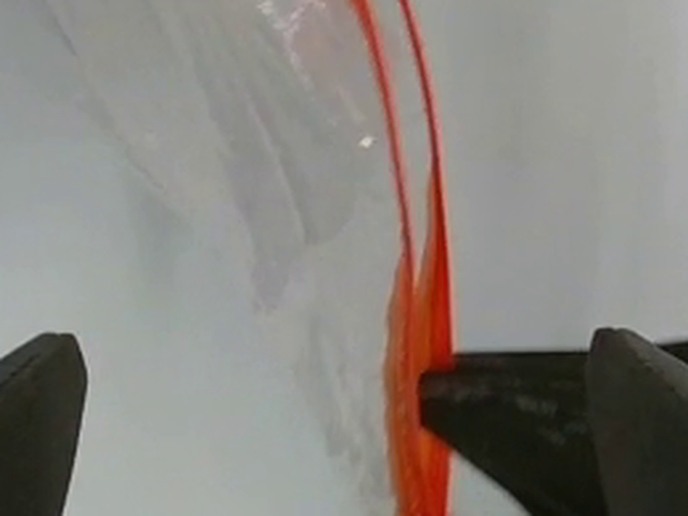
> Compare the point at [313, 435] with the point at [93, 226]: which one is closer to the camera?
the point at [93, 226]
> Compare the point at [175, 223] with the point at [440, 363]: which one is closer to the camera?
the point at [440, 363]
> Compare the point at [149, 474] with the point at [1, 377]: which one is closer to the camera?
the point at [1, 377]
